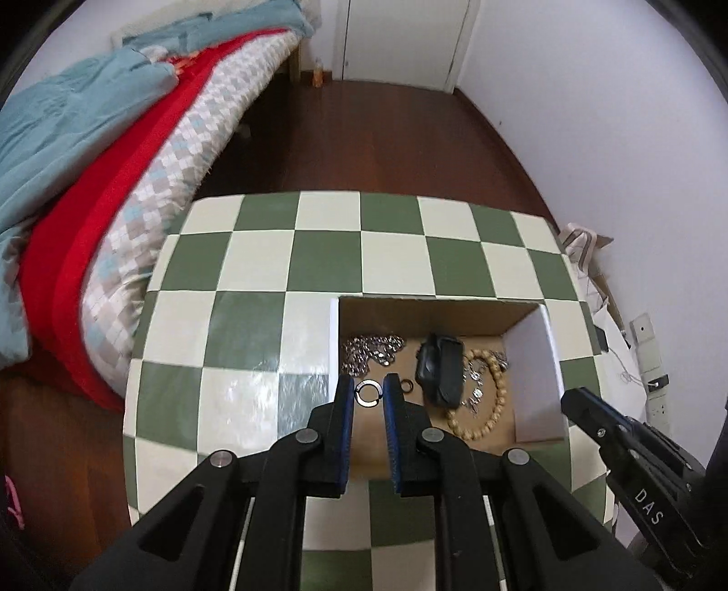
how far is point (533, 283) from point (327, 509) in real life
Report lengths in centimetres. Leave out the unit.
33.3

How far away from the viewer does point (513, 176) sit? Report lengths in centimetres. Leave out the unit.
117.8

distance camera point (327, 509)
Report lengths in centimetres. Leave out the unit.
18.3

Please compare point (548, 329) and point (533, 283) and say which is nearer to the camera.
point (548, 329)

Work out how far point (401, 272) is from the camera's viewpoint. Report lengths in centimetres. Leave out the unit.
28.8

